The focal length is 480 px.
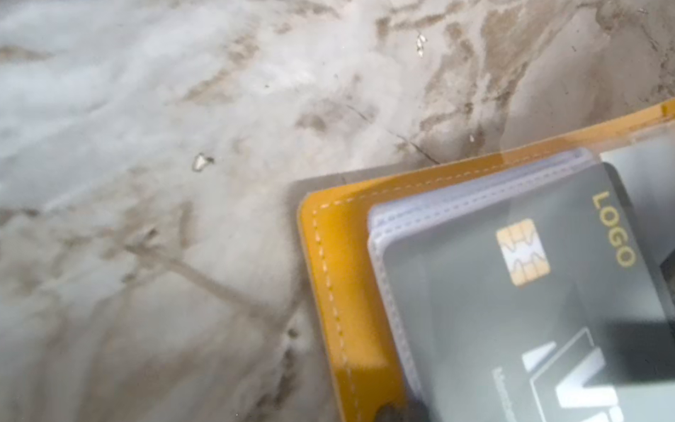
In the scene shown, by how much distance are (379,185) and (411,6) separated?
0.052 meters

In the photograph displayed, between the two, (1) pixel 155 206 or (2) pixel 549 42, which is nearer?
(1) pixel 155 206

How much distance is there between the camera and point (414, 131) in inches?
4.72

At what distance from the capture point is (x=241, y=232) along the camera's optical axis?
103mm

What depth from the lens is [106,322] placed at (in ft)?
0.307

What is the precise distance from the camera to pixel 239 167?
0.344ft

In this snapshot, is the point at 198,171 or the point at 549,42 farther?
the point at 549,42

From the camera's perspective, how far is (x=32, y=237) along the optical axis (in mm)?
92

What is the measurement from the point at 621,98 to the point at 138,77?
5.63 inches

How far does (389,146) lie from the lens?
0.117m

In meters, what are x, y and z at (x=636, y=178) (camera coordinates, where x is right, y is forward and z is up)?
(0.069, 0.103, 0.007)

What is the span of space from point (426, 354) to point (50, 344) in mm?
65

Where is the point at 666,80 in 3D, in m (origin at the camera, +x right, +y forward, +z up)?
(0.120, 0.157, 0.044)

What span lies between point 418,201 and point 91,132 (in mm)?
64

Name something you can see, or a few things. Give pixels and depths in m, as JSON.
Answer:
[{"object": "black card", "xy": [524, 380], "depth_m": 0.091}]

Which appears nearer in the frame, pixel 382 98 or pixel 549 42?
pixel 382 98

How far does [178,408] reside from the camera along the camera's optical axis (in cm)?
9.5

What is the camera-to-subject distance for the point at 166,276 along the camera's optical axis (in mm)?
98
